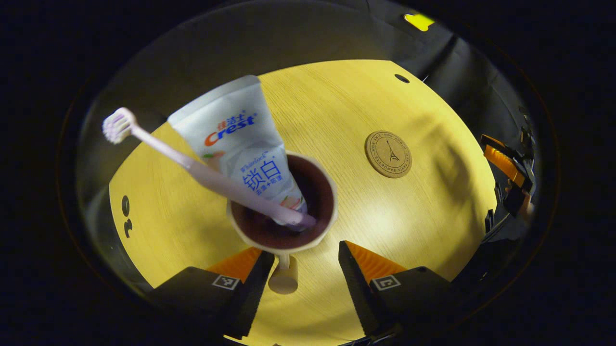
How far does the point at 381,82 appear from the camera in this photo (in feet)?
0.957

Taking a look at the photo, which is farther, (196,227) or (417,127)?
(417,127)

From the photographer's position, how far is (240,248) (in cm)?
16.2

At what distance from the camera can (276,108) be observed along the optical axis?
229 millimetres

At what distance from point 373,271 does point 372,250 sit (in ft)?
0.368

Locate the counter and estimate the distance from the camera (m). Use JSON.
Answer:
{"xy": [337, 105], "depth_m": 0.242}

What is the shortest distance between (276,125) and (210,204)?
0.529 ft

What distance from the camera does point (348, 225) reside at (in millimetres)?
184

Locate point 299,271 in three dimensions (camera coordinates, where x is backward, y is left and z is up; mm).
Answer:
(-159, 9, -135)

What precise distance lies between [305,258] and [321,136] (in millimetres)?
192

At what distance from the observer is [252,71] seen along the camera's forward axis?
0.734 ft

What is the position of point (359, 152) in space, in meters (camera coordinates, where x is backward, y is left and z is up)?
(-0.217, -0.078, 0.041)

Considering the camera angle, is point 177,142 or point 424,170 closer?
point 177,142

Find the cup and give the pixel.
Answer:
[323,197]

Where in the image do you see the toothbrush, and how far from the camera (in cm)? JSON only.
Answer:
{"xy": [192, 168], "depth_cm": 5.4}

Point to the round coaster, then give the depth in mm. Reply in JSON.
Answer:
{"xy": [388, 154], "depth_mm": 220}

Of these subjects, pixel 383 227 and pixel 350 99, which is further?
pixel 350 99

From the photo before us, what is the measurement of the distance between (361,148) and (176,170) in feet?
0.966

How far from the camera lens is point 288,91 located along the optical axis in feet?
0.801

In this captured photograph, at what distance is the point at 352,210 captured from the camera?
190 mm

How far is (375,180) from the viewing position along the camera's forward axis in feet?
0.675
